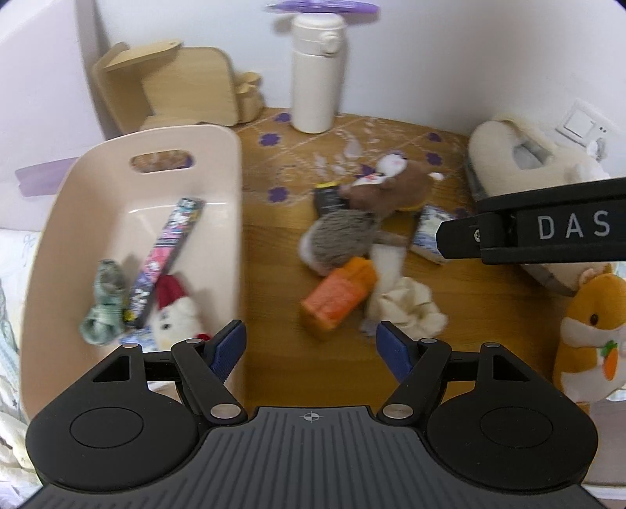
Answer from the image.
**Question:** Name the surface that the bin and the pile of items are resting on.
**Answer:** A wooden table

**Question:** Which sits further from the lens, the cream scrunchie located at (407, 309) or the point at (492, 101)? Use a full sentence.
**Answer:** Ranking the point at (492, 101) and the cream scrunchie located at (407, 309) by depth, the farther comes out as the point at (492, 101).

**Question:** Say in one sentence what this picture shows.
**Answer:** A black gripper is held over a wooden table with a pale bin, plush toys, a white bottle and assorted small items on it.

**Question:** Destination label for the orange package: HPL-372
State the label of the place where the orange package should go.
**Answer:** HPL-372

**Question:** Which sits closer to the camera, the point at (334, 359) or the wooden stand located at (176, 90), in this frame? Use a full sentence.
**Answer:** Between the wooden stand located at (176, 90) and the point at (334, 359), the nearer to the camera turns out to be the point at (334, 359).

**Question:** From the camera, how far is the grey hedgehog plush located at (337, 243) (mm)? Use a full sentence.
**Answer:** The grey hedgehog plush located at (337, 243) lies at roughly 287 mm from the camera.

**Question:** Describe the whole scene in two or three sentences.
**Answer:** A pale bin on the left of a wooden table holds a green scrunchie, a long printed package and a white plush figure with a red hat. To its right are a loose pile of plush and small packaged items, including an orange one, with an orange and white plush animal at the right edge. A wooden holder and a white bottle stand at the back near a white wall, and black gripper parts fill the foreground.

